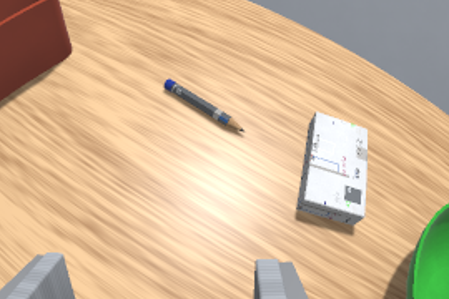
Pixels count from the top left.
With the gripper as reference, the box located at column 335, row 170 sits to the right.
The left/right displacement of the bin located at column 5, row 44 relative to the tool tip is 0.185 meters to the left.
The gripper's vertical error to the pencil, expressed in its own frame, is 0.036 meters up.
